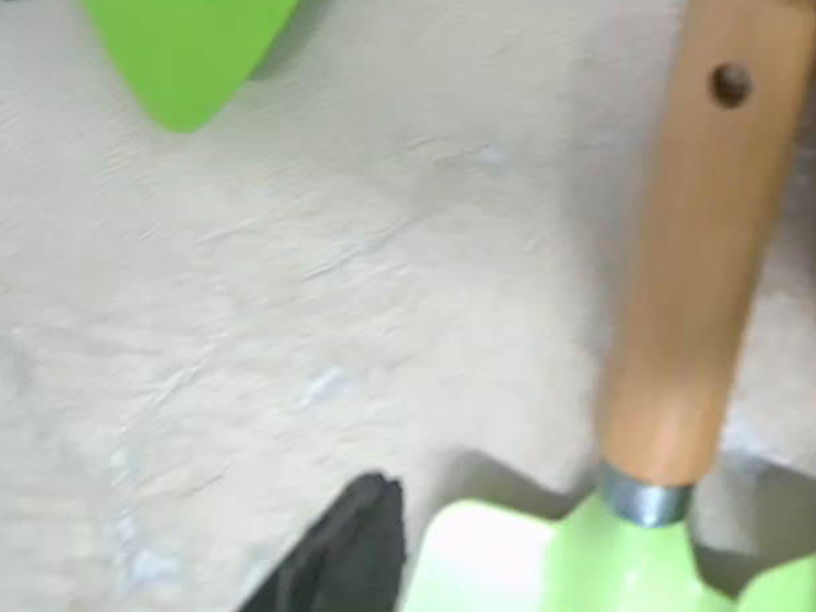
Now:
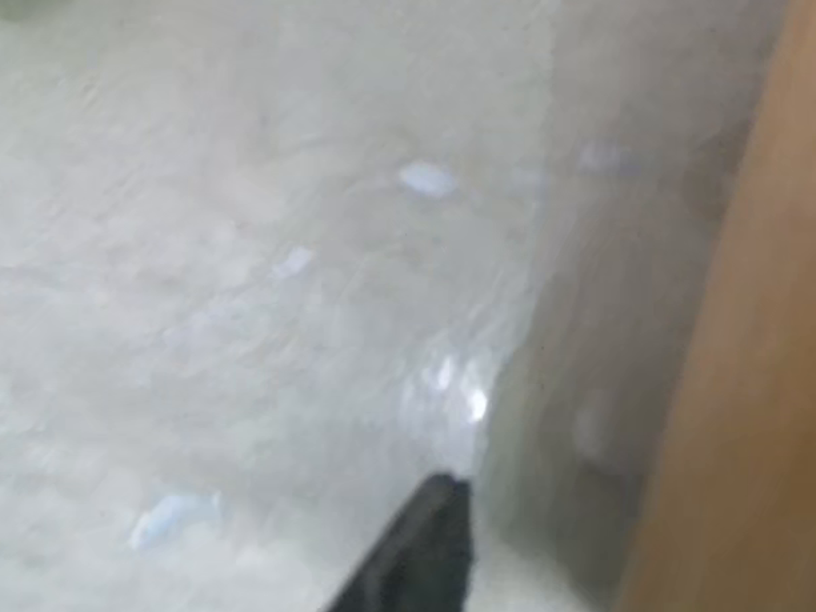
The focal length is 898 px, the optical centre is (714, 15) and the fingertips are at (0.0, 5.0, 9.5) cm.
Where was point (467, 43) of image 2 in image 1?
[521, 78]
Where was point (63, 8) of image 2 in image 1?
[289, 71]
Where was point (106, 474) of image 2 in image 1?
[290, 357]
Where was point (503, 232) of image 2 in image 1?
[538, 184]
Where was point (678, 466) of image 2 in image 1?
[637, 241]
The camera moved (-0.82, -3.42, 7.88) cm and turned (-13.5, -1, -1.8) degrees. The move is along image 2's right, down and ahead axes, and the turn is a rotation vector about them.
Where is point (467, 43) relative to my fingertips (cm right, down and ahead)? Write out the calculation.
Same point in image 1: (521, 78)
Lens distortion: small
Corrected for the turn = (521, 78) rotated by (13.5, 1, 1.8) degrees = (537, -141)
Parallax in y = -141 - 43 = -184 px
Pixels from centre = -141 - 15 = -156 px
Depth = (focal length * move down - pixels from centre * move ahead) / parallax = (898 * (-3.42) - (-156) * 7.88) / (-184) = (-3071.16 - (-1229.28)) / (-184) = -1841.88 / (-184) = 10.0 cm
Right of the camera = (x - centre x) * depth / focal length = (467 - 714) * 10.0 / 898 = -2.8 cm
Down from the camera = (y - centre y) * depth / focal length = (43 - 15) * 10.0 / 898 = 0.3 cm
From the fingertips = (right, down, depth) - fingertips = (-2.8, 0.3, 10.0) - (0.0, 5.0, 9.5) = (-2.8, -4.7, 0.5) cm
Between the fingers? no
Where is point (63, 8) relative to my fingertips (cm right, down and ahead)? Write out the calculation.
Same point in image 1: (289, 71)
Lens distortion: small
Corrected for the turn = (289, 71) rotated by (13.5, 1, 1.8) degrees = (304, -155)
Parallax in x = 304 - 63 = 241 px
Pixels from centre = 304 - 714 = -410 px
Depth = (focal length * move right - pixels from centre * move ahead) / parallax = (898 * (-0.82) - (-410) * 7.88) / 241 = (-736.36 - (-3230.8)) / 241 = 2494.44 / 241 = 10.4 cm
Right of the camera = (x - centre x) * depth / focal length = (63 - 714) * 10.4 / 898 = -7.5 cm
Down from the camera = (y - centre y) * depth / focal length = (8 - 15) * 10.4 / 898 = -0.1 cm
From the fingertips = (right, down, depth) - fingertips = (-7.5, -0.1, 10.4) - (0.0, 5.0, 9.5) = (-7.5, -5.1, 0.9) cm
Between the fingers? no
